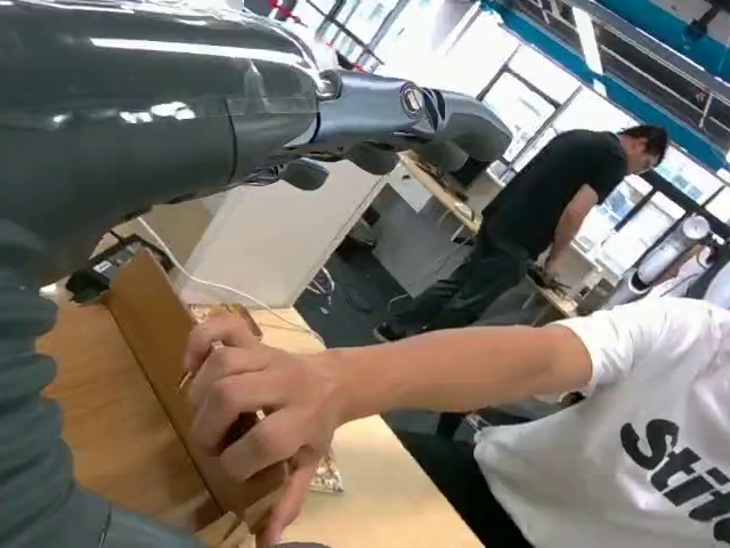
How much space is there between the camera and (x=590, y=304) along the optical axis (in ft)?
7.597

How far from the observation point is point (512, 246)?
2064 millimetres

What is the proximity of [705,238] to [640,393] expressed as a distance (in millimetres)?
1416

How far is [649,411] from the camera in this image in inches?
23.24

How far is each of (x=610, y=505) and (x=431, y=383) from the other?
38.6 cm

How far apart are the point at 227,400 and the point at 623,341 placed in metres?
0.492

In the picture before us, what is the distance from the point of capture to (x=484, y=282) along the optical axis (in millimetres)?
2109

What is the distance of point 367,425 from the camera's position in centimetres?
61.5

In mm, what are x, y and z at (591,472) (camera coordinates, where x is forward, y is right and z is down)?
(623, 298, 261)

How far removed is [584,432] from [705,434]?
0.460 ft

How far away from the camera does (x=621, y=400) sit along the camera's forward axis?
61.3 centimetres

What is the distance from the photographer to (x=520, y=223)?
6.701ft

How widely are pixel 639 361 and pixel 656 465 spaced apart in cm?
12.7

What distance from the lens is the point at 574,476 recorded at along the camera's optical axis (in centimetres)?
63.9

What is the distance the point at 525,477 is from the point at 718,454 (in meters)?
0.251

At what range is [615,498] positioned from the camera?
1.970 ft

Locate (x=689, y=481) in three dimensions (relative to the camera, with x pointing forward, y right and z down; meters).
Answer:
(0.552, 0.384, 0.245)

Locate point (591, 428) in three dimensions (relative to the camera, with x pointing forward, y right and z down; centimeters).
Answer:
(63.2, 30.2, 20.6)
